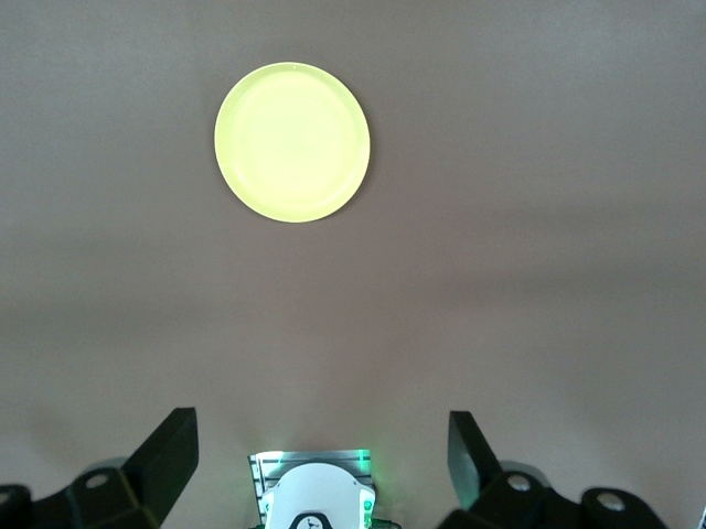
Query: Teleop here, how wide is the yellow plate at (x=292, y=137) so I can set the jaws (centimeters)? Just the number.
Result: 18.4
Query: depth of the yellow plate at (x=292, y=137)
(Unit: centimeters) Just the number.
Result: 51.9
